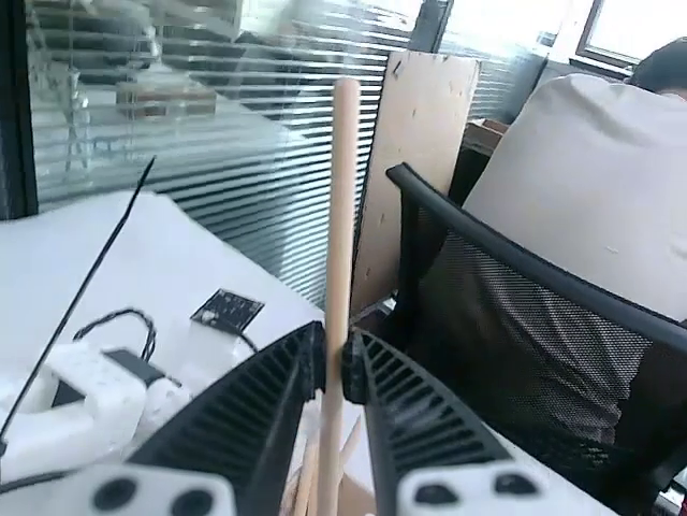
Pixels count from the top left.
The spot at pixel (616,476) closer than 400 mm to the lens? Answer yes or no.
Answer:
no
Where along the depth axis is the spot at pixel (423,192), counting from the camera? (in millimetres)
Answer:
569
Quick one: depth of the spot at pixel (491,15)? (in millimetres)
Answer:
1294
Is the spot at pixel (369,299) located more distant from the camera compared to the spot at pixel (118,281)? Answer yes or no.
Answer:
yes
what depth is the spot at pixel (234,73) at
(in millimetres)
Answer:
838
